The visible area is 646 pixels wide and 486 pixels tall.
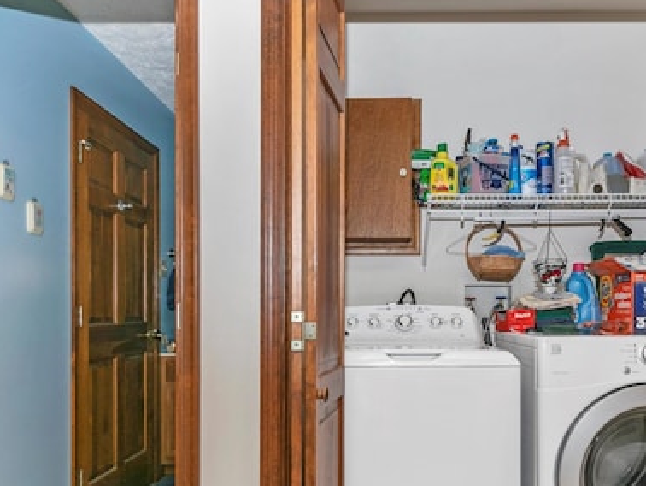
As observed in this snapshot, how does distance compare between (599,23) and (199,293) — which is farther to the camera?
(599,23)

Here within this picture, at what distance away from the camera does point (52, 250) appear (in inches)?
131

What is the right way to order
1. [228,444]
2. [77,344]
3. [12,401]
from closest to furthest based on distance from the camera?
[228,444] → [12,401] → [77,344]

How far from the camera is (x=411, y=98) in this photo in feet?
10.7

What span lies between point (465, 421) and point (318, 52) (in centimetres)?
114

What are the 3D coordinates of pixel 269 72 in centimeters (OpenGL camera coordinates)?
(-15, 47, -216)

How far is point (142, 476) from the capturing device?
4.36 m

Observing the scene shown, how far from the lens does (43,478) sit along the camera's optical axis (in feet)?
10.3

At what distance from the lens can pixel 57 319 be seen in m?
3.35

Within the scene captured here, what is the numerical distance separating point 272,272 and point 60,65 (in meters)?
1.91

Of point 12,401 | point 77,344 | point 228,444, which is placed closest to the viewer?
point 228,444

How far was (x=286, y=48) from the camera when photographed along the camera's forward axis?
2163 millimetres

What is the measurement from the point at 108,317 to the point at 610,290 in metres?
2.54

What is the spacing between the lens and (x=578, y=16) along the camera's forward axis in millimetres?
3246

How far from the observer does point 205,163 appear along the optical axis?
7.13ft

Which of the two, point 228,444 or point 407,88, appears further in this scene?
point 407,88

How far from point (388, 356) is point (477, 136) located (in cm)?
137

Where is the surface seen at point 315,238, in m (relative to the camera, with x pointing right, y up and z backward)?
(-0.02, 0.01, -1.72)

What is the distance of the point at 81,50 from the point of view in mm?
3716

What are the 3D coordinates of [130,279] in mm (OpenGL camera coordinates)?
(-1070, -213, -4295)

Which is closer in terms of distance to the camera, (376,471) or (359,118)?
(376,471)

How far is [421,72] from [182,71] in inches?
56.1

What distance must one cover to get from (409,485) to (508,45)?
2.03 meters
